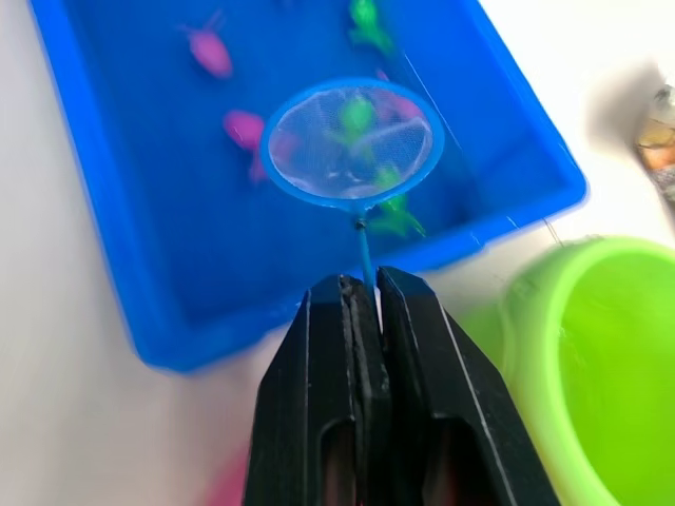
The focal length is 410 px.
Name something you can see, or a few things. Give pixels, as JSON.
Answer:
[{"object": "net", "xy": [350, 142]}]

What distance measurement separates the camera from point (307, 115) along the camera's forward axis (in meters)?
0.176

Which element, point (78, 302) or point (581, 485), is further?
point (78, 302)

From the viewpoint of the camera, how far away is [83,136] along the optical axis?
0.487 ft

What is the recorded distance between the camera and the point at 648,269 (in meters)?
0.175

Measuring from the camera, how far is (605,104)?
354 mm

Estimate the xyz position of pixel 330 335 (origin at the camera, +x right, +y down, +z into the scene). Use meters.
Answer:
(-0.001, 0.014, 0.067)

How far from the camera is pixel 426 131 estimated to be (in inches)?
6.65

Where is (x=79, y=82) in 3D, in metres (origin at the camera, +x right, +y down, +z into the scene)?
(-0.094, -0.061, 0.150)

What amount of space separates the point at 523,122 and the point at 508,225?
2.52 inches

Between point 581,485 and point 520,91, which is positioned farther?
point 520,91

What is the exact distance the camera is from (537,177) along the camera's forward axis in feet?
0.708

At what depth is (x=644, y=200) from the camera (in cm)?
33.0

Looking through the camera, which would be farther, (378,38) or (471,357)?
(378,38)

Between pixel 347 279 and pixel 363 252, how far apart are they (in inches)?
2.32

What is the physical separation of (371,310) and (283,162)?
10.9cm

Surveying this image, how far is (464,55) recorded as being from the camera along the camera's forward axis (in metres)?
0.233

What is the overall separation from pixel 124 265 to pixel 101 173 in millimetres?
34
